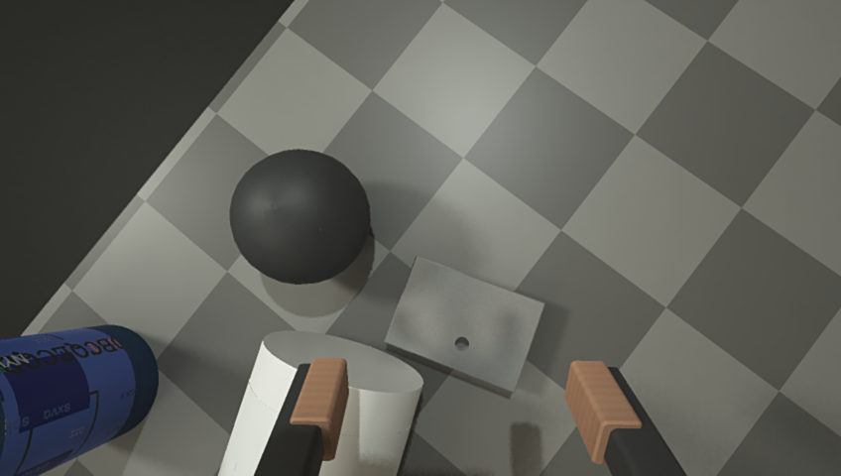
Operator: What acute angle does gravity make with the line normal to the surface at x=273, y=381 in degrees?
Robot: 30 degrees
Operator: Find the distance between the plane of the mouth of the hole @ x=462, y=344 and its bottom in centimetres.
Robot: 0.8 centimeters
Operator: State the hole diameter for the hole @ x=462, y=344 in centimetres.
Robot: 0.6 centimeters
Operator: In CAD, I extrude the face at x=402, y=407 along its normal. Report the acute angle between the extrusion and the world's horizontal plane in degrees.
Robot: 31 degrees
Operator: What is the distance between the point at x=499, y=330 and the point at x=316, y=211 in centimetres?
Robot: 9.3 centimeters
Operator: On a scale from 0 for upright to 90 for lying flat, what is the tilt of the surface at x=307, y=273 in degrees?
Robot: 27 degrees
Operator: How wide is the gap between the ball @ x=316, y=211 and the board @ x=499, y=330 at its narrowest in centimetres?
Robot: 2.4 centimeters
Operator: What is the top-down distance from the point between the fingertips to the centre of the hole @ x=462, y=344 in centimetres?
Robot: 0.5 centimeters
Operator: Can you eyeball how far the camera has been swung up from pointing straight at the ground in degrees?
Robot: 7 degrees
